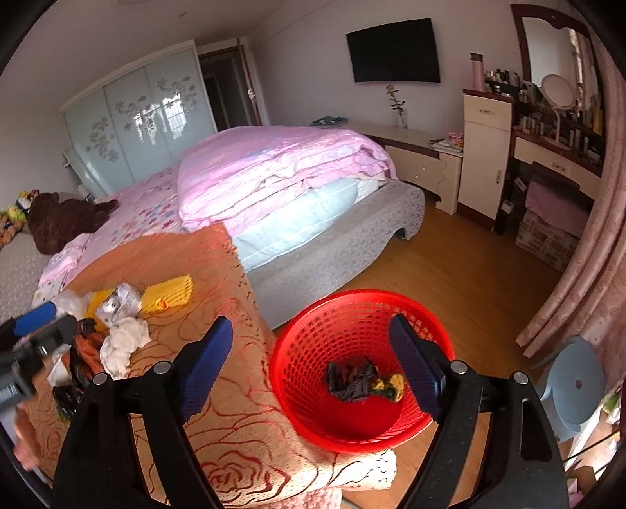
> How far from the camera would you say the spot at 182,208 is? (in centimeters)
70.3 centimeters
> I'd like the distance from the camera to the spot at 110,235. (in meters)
0.951 meters
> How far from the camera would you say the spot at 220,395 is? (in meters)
0.186 meters
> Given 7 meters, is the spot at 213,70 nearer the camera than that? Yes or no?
yes
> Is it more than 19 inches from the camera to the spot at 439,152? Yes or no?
yes
